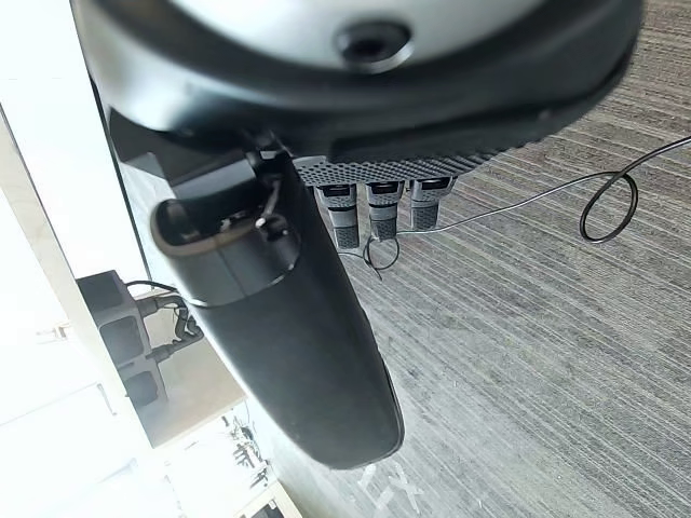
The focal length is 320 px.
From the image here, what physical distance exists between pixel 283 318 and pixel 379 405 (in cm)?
4.2

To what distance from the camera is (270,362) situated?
7.1cm

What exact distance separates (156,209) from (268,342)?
34 mm

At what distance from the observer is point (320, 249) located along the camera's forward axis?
69 millimetres

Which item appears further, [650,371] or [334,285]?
[650,371]

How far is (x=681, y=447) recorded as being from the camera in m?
0.57

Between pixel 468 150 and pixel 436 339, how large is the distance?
3.066 feet

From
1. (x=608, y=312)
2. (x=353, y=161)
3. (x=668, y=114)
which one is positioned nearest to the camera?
(x=353, y=161)

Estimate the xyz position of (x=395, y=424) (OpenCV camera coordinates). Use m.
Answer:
(0.015, 0.047, 0.098)

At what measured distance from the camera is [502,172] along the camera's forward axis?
649 millimetres

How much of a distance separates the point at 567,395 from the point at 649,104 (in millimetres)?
567

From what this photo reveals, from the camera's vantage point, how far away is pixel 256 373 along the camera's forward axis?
0.07 meters

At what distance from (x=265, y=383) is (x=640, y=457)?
0.88m

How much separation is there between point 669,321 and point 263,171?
73.7 centimetres

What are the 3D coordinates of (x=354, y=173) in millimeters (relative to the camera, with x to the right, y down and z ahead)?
(3, -27, 92)

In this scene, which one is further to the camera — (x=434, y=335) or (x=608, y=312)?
(x=434, y=335)

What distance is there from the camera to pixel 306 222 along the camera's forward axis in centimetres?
6.5

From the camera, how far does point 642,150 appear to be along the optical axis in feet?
1.60

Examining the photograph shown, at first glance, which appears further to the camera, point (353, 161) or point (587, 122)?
point (587, 122)

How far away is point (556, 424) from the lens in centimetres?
73.8

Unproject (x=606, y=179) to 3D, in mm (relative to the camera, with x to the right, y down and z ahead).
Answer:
(432, -148, 534)

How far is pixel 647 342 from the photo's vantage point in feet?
1.85

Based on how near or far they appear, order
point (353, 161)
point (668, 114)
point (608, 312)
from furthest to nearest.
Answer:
point (608, 312) > point (668, 114) > point (353, 161)
